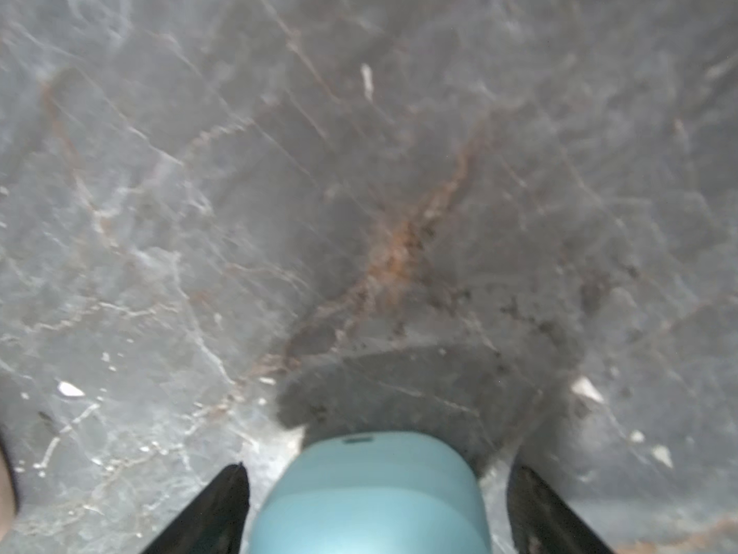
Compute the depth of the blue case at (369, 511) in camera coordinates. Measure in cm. ~8 centimeters
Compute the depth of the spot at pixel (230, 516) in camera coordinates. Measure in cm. ~9 centimeters
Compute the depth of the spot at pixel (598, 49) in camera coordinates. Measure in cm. ~7 centimeters
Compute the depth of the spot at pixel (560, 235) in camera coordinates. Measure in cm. ~8 centimeters
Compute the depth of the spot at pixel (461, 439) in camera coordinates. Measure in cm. ~9 centimeters
